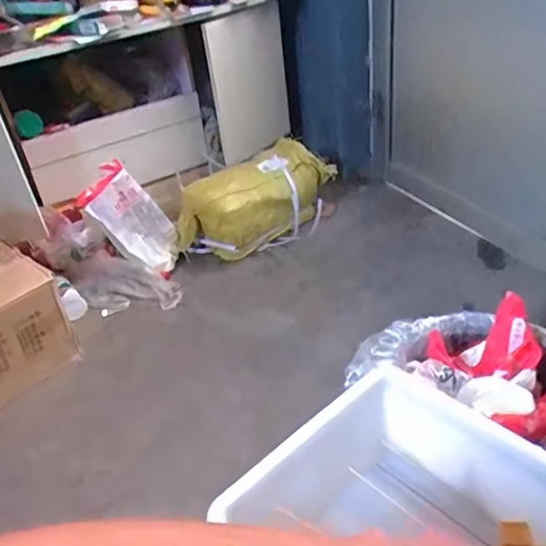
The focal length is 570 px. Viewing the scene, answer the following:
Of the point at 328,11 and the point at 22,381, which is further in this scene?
the point at 328,11

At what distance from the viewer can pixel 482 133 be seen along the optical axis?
147.1 cm

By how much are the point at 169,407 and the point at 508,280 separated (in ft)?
2.848

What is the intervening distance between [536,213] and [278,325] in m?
0.671

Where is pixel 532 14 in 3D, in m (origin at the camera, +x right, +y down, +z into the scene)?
(0.554, -0.552, 1.219)

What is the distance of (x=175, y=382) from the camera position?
1289mm

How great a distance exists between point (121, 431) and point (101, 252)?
454 mm

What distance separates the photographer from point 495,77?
1384 mm

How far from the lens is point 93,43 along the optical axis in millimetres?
1283

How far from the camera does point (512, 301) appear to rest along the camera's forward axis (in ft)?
2.564

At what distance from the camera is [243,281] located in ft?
4.683

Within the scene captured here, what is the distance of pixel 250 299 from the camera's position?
139.6 cm

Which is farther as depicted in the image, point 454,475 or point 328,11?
point 328,11

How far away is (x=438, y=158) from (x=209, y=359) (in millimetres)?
834

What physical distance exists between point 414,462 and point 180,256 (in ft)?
3.318

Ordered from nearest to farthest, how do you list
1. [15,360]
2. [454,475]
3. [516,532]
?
[516,532] < [454,475] < [15,360]

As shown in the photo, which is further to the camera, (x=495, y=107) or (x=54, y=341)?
(x=495, y=107)

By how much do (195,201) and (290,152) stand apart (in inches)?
12.21

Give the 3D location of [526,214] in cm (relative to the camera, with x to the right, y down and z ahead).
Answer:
(62.0, -14.4, 139.7)

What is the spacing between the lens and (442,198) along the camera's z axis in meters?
1.601

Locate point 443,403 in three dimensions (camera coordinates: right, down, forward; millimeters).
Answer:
(192, 147, 641)

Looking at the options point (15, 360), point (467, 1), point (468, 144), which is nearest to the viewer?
point (15, 360)

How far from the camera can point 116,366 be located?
4.156ft
